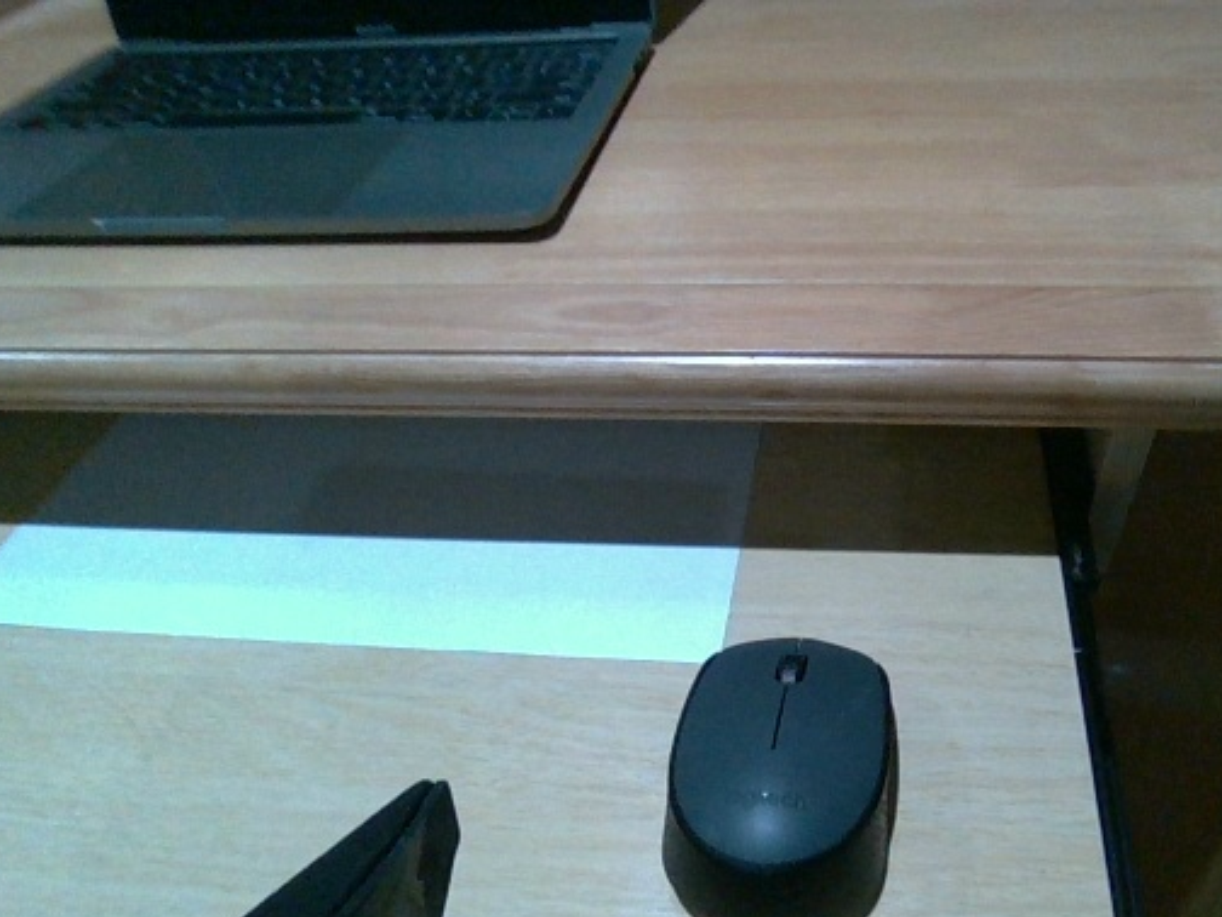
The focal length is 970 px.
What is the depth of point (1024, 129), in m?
0.40
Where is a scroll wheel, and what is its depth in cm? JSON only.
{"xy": [789, 668], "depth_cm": 28.2}
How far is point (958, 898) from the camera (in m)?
0.26
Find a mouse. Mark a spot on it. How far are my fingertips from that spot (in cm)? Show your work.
Where the fingertips would meet: at (821, 811), depth ≈ 10.0 cm
Mouse: at (784, 758), depth ≈ 25.5 cm
Forward = object depth − fingertip depth = 25.5 − 10.0 = 15.5 cm
Right of the fingertips ≈ 0.2 cm
Down from the fingertips ≈ 2.1 cm
Total distance = √(forward² + right² + down²) = √(15.5² + 0.2² + 2.1²) = 15.6 cm
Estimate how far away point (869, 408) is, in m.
0.30
